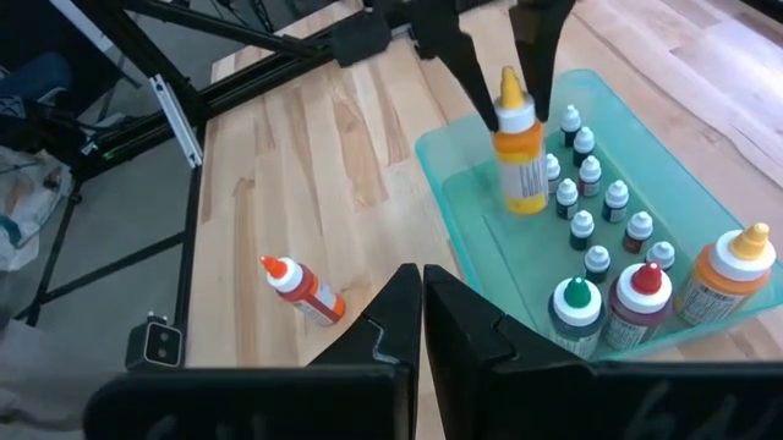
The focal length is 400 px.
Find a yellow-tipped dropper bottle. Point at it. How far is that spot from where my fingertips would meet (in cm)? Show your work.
Where the fingertips would meet: at (428, 285), depth ≈ 10.9 cm
Yellow-tipped dropper bottle: at (518, 139), depth ≈ 26.2 cm
Ahead = object depth - fingertip depth = 26.2 - 10.9 = 15.3 cm
Right of the fingertips ≈ 7.4 cm
Down from the fingertips ≈ -7.0 cm
Total distance = sqrt(ahead^2 + right^2 + down^2) = sqrt(15.3^2 + 7.4^2 + (-7.0)^2) = 18.4 cm
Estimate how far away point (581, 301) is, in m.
0.24
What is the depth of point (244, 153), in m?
0.61
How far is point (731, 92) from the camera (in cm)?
38.9
